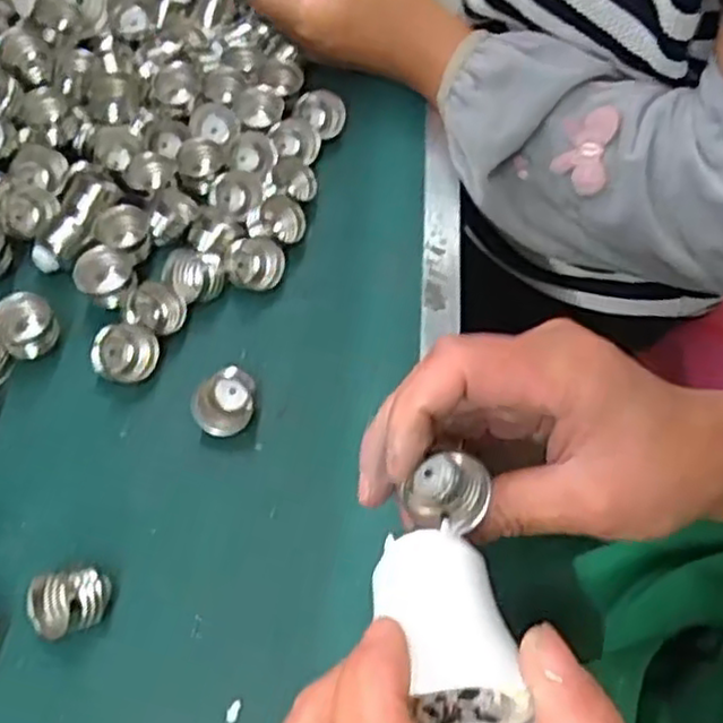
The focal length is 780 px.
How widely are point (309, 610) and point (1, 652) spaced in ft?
0.400

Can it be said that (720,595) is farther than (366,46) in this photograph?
No

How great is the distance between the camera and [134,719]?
30.6 cm

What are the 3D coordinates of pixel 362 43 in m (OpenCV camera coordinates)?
(0.001, -0.186, 0.458)

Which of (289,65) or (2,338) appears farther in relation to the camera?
(289,65)

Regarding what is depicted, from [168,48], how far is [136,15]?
0.028 metres

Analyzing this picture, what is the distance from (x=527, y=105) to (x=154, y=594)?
0.975 ft

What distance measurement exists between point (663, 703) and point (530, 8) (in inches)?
13.48

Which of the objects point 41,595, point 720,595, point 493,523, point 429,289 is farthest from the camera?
point 429,289

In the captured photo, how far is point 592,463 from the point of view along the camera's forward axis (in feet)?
0.774

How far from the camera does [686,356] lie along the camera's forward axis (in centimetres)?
72.4

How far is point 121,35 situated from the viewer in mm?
469

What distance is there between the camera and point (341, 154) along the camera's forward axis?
458mm

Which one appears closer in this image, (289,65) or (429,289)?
(429,289)

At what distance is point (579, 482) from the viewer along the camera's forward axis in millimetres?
238

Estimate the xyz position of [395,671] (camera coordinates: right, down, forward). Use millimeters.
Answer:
(8, 69, 175)

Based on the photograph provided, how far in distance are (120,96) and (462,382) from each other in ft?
0.990

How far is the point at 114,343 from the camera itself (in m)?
0.387

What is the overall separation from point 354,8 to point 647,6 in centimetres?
16.6

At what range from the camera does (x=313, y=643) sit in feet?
1.074

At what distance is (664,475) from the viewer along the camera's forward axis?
0.232 m

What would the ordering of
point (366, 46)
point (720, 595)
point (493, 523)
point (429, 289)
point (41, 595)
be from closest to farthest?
point (493, 523) < point (41, 595) < point (720, 595) < point (429, 289) < point (366, 46)

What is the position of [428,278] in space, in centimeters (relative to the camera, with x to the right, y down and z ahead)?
(3.6, -4.4, 41.5)
